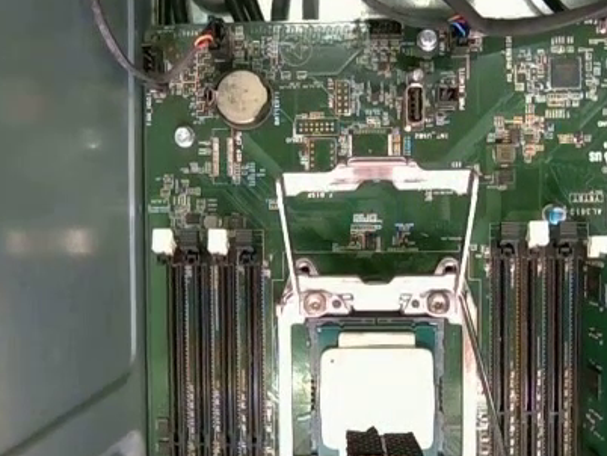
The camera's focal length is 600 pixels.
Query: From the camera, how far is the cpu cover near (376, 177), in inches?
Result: Its depth is about 8.7in.
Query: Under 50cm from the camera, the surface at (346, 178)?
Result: yes
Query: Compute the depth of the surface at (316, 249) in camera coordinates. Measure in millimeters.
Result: I'd say 231mm.
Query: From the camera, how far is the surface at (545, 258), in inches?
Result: The depth is 8.5in.
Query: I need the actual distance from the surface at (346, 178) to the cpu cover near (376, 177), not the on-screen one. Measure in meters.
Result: ~0.011m
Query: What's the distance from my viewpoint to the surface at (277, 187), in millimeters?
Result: Looks like 223mm.
